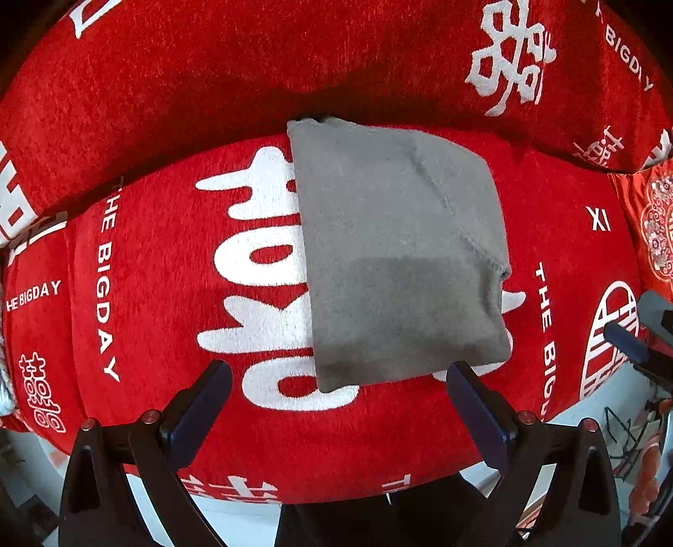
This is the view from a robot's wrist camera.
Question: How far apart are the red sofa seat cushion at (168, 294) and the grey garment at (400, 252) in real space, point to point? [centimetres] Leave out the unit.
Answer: 25.8

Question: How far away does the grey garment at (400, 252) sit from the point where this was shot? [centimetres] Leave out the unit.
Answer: 23.0

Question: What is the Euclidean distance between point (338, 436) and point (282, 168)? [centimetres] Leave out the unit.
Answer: 31.4

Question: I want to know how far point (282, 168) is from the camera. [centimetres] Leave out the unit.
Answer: 28.3

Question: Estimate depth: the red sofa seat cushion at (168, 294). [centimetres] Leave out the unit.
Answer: 25.5

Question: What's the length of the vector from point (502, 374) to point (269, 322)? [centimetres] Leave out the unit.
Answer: 29.1

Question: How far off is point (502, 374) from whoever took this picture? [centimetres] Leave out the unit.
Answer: 27.2

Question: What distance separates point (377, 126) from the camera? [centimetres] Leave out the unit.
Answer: 28.9

